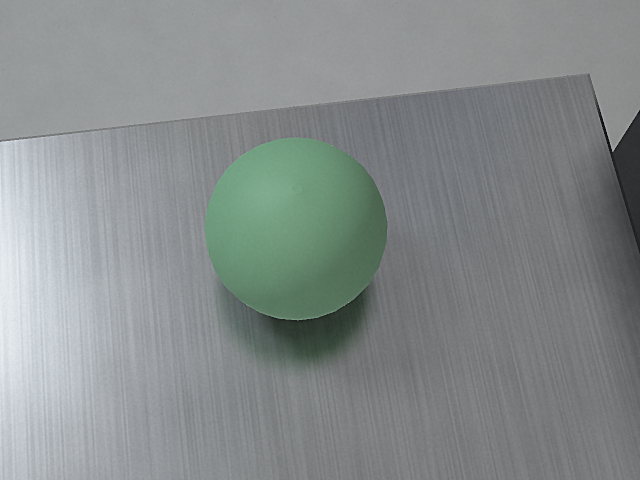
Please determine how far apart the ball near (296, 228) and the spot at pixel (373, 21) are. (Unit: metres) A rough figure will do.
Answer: That's roughly 1.23 m.
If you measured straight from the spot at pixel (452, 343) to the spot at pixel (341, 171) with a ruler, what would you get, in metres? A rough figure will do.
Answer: approx 0.07 m
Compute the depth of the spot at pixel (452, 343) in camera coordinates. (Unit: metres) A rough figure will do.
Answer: The camera is 0.33 m from the spot at pixel (452, 343).
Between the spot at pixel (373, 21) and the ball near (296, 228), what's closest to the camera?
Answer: That's the ball near (296, 228).
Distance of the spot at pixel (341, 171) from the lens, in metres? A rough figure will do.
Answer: Around 0.29 m.
